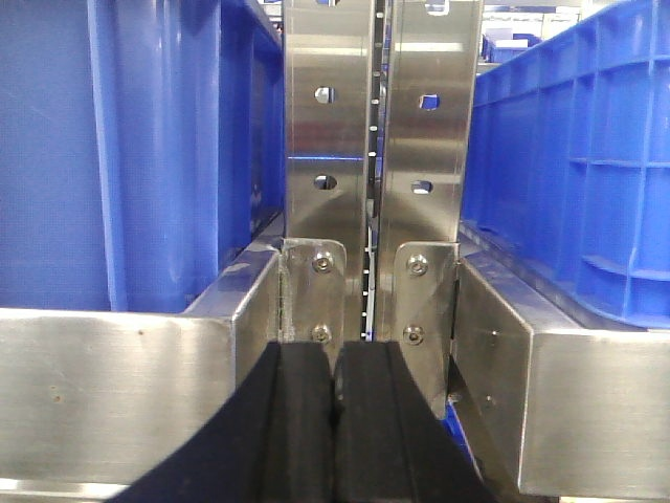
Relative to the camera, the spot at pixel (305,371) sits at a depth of 0.099 m.
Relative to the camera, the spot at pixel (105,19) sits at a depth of 0.223 m.
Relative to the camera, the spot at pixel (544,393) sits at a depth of 0.215 m.
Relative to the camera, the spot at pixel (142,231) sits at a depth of 0.251 m.
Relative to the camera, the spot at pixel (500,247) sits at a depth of 0.414 m.
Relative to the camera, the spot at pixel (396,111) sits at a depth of 0.293 m.
